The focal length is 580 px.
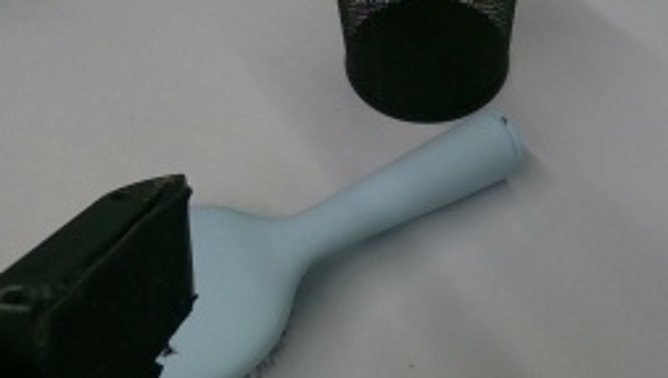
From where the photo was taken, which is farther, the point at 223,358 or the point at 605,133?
the point at 605,133

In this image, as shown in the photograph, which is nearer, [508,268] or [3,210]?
[508,268]

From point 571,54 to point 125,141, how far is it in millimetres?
228

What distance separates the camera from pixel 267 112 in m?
0.288

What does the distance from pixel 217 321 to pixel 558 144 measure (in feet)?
0.543

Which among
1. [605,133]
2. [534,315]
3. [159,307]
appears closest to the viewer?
[159,307]

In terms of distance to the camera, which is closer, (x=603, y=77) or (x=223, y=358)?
(x=223, y=358)

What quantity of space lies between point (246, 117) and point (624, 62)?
191mm

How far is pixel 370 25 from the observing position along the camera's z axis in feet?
0.762

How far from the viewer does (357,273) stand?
23.8cm

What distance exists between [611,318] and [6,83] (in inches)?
12.66

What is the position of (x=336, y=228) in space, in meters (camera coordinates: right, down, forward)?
(0.002, 0.015, 0.219)

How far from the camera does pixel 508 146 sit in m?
0.228

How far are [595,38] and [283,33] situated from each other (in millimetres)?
166

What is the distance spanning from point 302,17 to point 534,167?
154 mm

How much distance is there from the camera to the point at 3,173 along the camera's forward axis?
0.292m

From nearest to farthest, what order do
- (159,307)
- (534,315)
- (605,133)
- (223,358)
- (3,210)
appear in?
(159,307)
(223,358)
(534,315)
(605,133)
(3,210)

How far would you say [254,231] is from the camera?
217 millimetres

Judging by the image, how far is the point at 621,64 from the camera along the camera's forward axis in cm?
27.3

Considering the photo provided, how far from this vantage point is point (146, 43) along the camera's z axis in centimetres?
32.5

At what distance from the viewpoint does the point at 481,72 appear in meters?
0.254

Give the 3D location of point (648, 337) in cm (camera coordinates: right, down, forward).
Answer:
(11.7, 5.5, 20.6)

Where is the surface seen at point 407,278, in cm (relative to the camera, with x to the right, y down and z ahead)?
(3.0, 3.6, 23.4)
